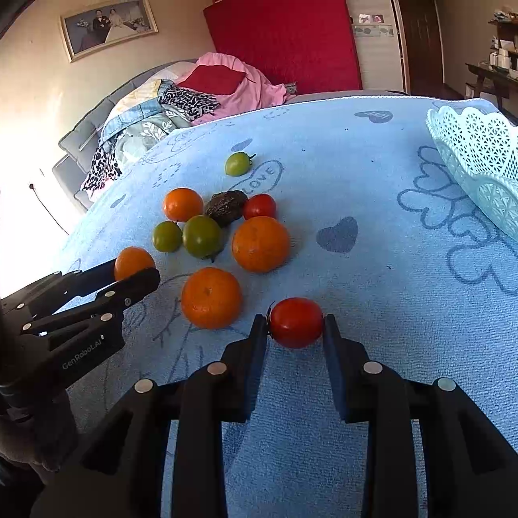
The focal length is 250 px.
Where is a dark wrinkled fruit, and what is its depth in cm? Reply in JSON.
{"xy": [225, 207], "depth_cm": 19.2}
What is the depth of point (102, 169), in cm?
109.3
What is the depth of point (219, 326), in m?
0.138
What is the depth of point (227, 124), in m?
0.440
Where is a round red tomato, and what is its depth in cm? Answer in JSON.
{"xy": [296, 319], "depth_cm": 11.3}
